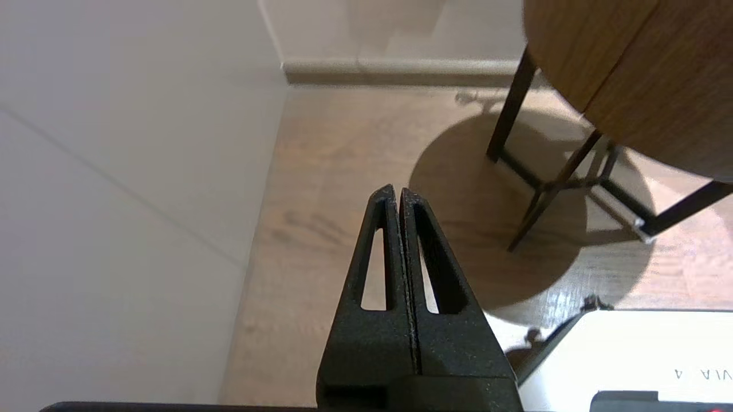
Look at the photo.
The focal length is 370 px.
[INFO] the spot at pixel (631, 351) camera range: 456 mm
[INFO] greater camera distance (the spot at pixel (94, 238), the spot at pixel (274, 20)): the spot at pixel (274, 20)
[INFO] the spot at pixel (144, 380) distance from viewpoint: 570 mm
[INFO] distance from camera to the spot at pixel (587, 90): 359 mm
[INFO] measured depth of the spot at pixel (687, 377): 438 mm
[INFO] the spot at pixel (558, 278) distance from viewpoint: 762 mm
